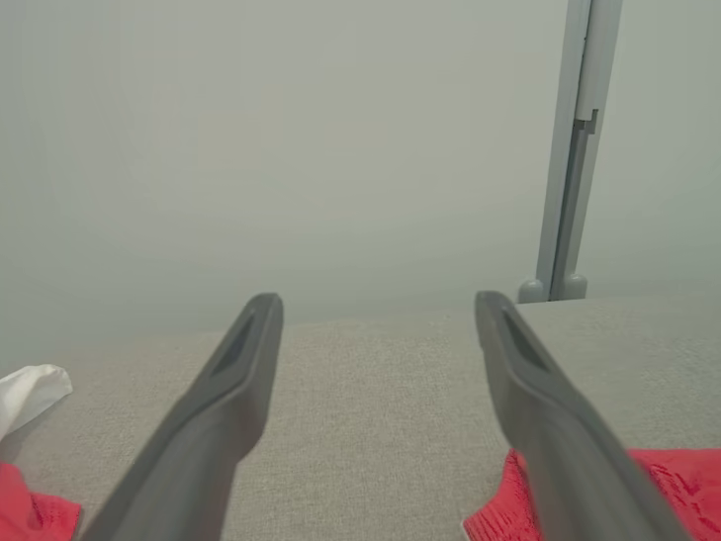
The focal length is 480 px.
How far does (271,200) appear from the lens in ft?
2.24

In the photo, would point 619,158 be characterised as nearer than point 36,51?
No

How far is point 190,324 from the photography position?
2.475 ft

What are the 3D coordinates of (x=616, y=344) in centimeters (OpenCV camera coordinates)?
(21.3, 6.2, 39.2)

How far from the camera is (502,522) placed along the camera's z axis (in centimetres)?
21.7

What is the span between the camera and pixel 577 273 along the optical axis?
0.79 m

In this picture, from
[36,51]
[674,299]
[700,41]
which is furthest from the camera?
[700,41]

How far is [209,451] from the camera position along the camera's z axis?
0.230 ft

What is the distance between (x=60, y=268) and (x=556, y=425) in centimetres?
77.2

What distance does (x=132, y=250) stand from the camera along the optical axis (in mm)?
697

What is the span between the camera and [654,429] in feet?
0.98

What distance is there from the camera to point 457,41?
611mm

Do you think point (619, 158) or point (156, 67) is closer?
point (156, 67)

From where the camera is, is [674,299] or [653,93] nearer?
[674,299]

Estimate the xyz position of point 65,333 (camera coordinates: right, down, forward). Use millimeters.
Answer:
(-439, 95, 744)

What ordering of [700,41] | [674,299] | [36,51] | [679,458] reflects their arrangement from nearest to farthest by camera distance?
1. [679,458]
2. [674,299]
3. [36,51]
4. [700,41]

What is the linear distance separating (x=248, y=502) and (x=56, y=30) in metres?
0.58

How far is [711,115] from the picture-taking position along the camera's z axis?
0.67 metres

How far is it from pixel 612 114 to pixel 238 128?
517 mm

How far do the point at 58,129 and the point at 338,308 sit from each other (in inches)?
17.28

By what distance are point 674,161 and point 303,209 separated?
55.8 centimetres

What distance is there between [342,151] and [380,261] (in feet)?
0.57

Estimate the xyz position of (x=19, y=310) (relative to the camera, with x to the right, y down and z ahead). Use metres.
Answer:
(-0.494, 0.058, 0.722)
